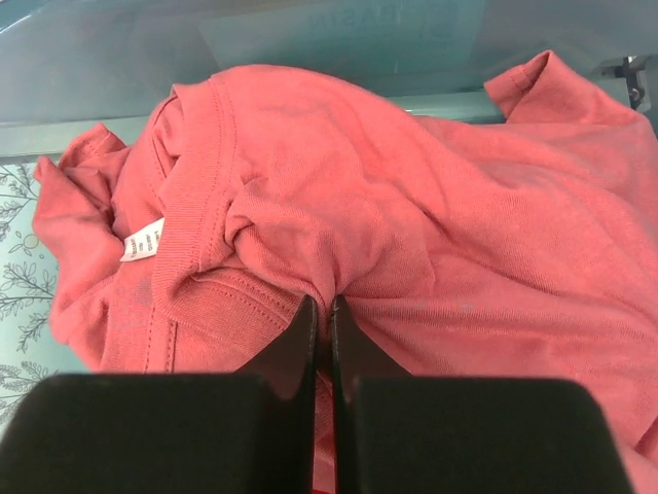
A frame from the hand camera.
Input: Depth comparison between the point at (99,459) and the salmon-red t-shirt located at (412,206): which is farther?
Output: The salmon-red t-shirt located at (412,206).
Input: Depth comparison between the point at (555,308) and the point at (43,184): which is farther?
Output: The point at (43,184).
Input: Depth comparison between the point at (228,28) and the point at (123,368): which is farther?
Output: The point at (228,28).
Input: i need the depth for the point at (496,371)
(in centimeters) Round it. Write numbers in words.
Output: Fourteen centimetres.
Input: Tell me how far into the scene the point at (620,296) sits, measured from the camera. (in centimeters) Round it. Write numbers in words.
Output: Fifteen centimetres.
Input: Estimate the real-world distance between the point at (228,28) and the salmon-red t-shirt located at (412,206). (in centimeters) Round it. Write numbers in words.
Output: Eleven centimetres.
